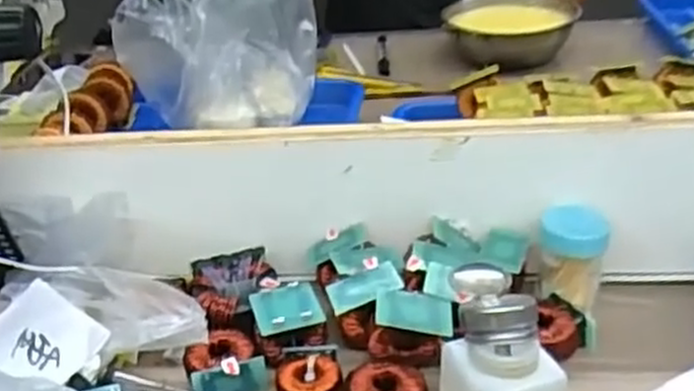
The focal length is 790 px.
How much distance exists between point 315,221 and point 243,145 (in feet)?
0.271

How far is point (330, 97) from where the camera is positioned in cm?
87.7

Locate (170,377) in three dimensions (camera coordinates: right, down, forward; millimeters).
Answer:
(-124, 128, 541)

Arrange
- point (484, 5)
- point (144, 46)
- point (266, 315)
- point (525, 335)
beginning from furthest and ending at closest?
1. point (484, 5)
2. point (144, 46)
3. point (266, 315)
4. point (525, 335)

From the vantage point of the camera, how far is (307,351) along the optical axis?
0.544m

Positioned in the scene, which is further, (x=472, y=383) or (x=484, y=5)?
(x=484, y=5)

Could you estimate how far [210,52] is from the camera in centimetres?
76.4

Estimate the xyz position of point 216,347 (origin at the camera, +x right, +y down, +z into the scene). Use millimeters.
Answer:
(-92, 106, 544)

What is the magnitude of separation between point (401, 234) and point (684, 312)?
0.207m

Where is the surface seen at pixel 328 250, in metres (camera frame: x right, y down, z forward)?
(-0.014, 0.042, 0.600)

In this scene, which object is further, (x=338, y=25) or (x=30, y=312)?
(x=338, y=25)

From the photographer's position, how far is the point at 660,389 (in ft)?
1.730

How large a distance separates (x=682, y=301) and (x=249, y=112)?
42.7 centimetres

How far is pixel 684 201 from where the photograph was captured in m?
0.589

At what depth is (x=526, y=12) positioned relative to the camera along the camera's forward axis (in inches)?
44.03

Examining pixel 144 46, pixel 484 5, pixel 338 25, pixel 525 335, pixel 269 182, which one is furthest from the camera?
pixel 338 25

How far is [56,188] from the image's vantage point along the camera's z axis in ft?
1.978

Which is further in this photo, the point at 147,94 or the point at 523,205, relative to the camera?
the point at 147,94

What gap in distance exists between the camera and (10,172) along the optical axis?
59.1 cm

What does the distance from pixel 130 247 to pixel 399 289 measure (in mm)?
229

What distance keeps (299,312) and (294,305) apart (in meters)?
0.010

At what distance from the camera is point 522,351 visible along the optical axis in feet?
1.432

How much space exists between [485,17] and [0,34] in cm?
65.5
